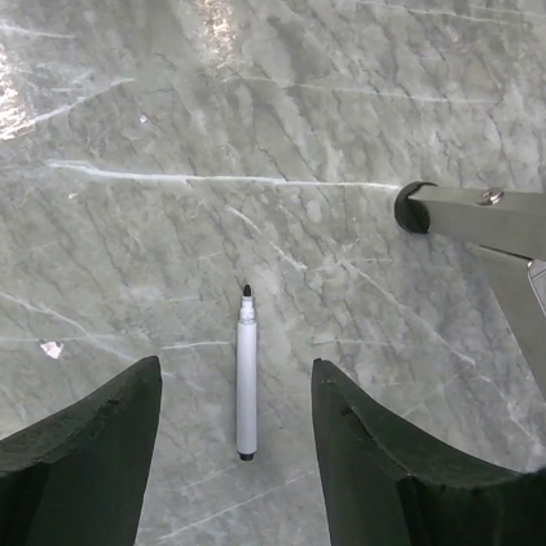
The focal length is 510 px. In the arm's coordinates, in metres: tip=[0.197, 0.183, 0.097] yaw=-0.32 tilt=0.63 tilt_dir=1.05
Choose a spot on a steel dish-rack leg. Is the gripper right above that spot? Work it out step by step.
Steel dish-rack leg: pixel (527, 225)
Where the gripper would land: (215, 299)
Error right in the image ≈ 0.091 m
Error up in the image ≈ 0.040 m
Image right, in the arm's axes = (cos(yaw), sin(yaw)) = (cos(-0.32), sin(-0.32)) = (0.949, -0.315)
Image up, in the arm's axes = (-sin(yaw), cos(yaw)) = (0.315, 0.949)
Move = error right × image right + error up × image up = 0.091 × (0.949, -0.315) + 0.040 × (0.315, 0.949) = (0.099, 0.009) m
Target = tip + move = (0.197, 0.183) + (0.099, 0.009) = (0.296, 0.192) m
Distance to move = √(0.099² + 0.009²) = 0.099 m
Lined up (within 0.02 m)? 0.099 ≥ 0.02, so no
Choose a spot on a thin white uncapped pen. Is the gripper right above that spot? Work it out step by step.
Thin white uncapped pen: pixel (247, 395)
Where the gripper would land: (215, 299)
Error right in the image ≈ 0.014 m
Error up in the image ≈ -0.048 m
Image right, in the arm's axes = (cos(yaw), sin(yaw)) = (cos(-0.32), sin(-0.32)) = (0.949, -0.315)
Image up, in the arm's axes = (-sin(yaw), cos(yaw)) = (0.315, 0.949)
Move = error right × image right + error up × image up = 0.014 × (0.949, -0.315) + (-0.048) × (0.315, 0.949) = (-0.002, -0.050) m
Target = tip + move = (0.197, 0.183) + (-0.002, -0.050) = (0.195, 0.133) m
Distance to move = √((-0.002)² + (-0.050)²) = 0.050 m
Lined up (within 0.02 m)? 0.050 ≥ 0.02, so no
